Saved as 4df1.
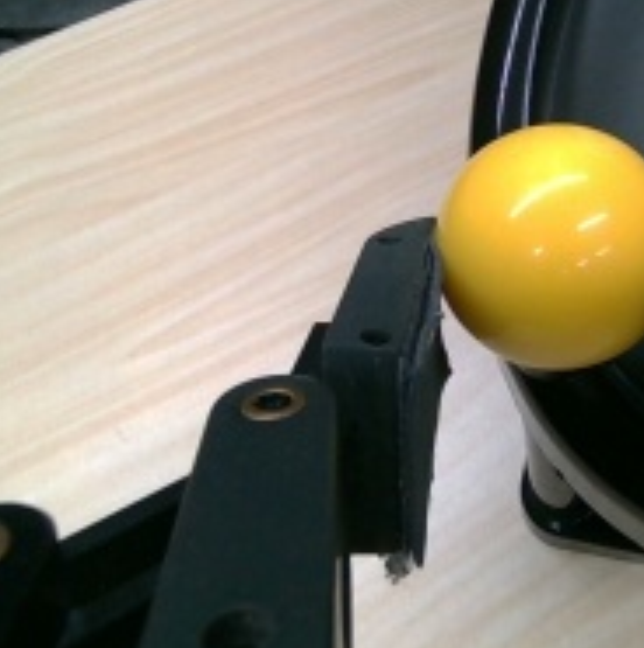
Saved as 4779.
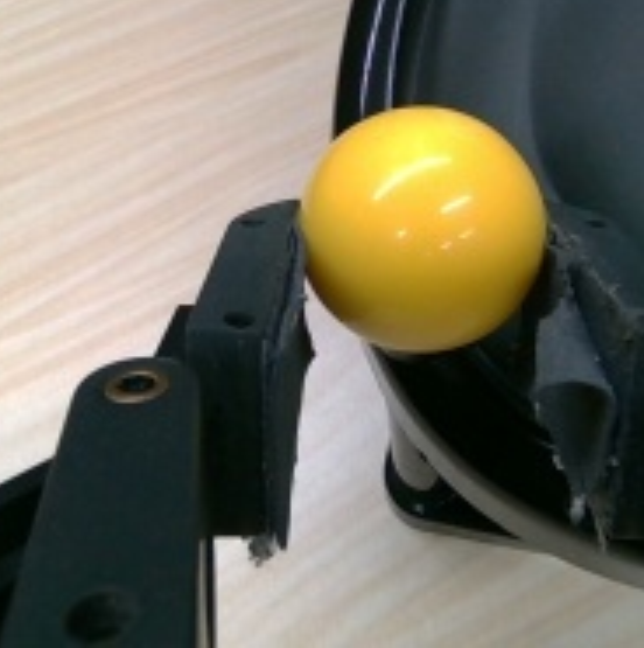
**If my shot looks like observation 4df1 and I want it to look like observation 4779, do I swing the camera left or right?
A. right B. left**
A. right

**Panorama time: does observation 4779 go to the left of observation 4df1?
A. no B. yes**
A. no

